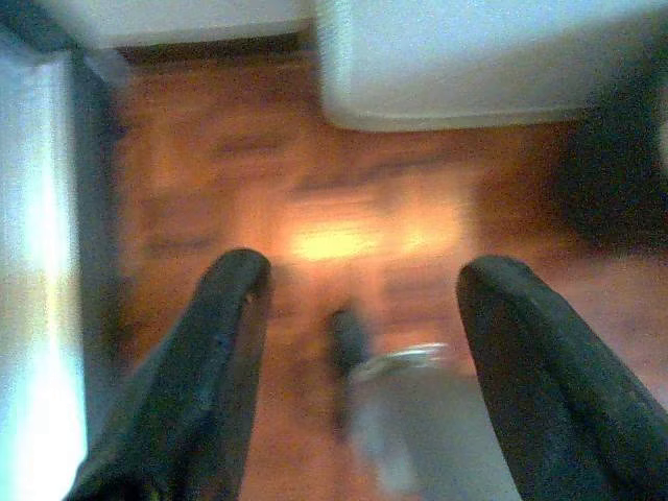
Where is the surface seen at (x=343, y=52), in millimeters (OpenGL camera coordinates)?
(8, 230, -471)

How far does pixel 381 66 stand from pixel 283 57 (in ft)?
1.144

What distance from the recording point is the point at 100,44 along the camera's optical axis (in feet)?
2.204

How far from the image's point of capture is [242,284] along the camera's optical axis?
80 mm

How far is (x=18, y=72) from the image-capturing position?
57.8 centimetres

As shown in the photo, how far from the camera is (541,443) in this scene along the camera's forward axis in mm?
67

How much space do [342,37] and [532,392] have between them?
1.487 ft

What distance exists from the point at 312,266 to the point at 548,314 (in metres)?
0.609

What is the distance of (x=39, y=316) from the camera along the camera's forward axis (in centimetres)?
55.9

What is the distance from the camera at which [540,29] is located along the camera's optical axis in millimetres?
450

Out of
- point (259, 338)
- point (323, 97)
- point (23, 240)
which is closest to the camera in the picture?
point (259, 338)

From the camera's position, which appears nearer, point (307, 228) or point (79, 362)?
point (79, 362)

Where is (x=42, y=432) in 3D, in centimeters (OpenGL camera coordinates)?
(-38.5, -23.0, -54.9)

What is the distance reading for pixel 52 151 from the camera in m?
0.589

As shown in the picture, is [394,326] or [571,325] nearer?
[571,325]

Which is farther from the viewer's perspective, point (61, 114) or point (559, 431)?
point (61, 114)

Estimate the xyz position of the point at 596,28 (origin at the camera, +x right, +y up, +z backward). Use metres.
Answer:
(0.285, 0.250, -0.453)

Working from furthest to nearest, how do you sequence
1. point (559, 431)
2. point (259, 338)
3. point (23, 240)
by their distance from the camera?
point (23, 240), point (259, 338), point (559, 431)

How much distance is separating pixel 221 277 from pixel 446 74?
0.541 metres

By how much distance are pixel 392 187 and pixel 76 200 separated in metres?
0.476

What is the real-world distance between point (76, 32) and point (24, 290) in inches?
14.85

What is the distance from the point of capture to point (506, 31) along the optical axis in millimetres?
450

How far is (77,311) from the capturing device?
1.909ft
